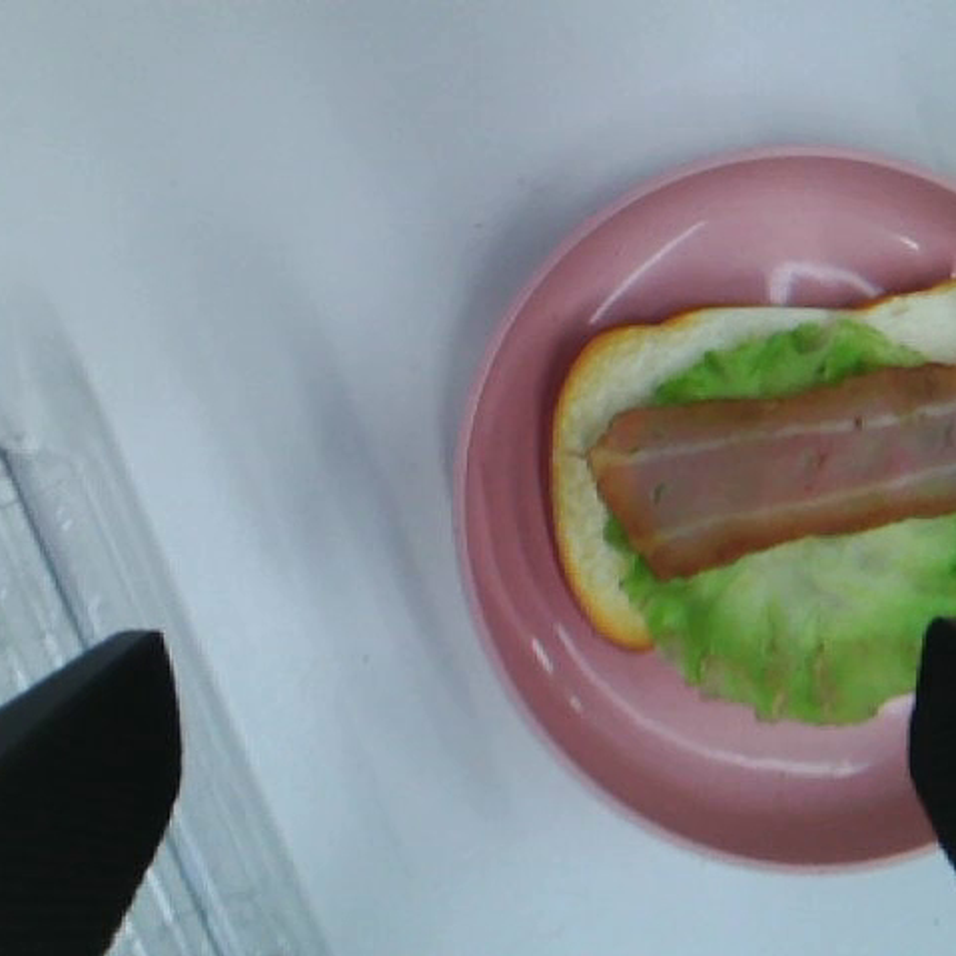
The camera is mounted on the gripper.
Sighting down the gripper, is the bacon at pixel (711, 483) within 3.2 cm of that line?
No
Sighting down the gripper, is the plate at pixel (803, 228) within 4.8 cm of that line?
No
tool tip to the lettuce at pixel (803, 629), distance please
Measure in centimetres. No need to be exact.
The lettuce at pixel (803, 629) is 18 cm away.
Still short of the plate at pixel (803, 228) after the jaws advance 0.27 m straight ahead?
No
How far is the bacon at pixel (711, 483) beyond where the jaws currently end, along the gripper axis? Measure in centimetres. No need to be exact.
Around 15 cm forward.
